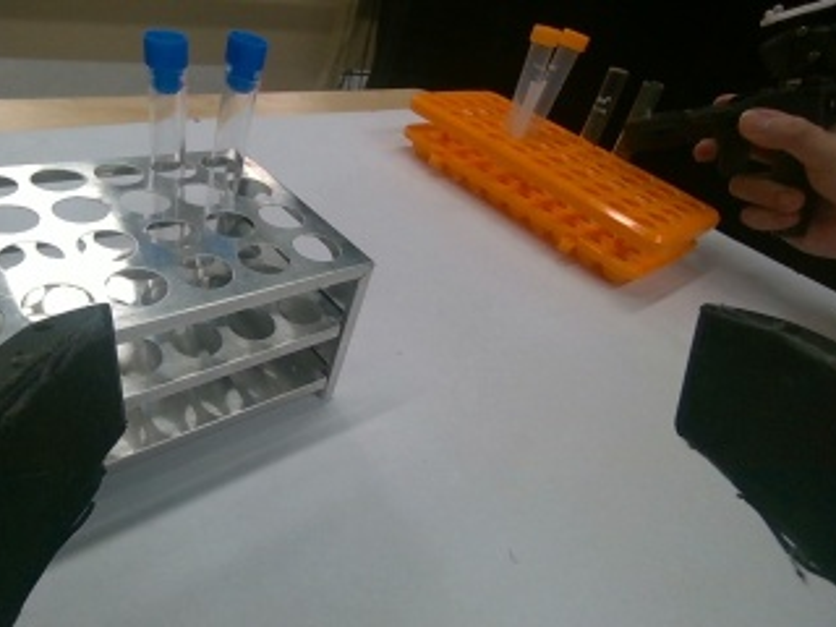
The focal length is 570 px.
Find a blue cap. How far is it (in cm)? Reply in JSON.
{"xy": [165, 43], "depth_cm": 20.4}
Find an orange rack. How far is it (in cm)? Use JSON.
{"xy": [610, 215], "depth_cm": 38.8}
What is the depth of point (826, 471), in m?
0.07
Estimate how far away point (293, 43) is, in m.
1.77
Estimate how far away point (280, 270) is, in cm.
19.9
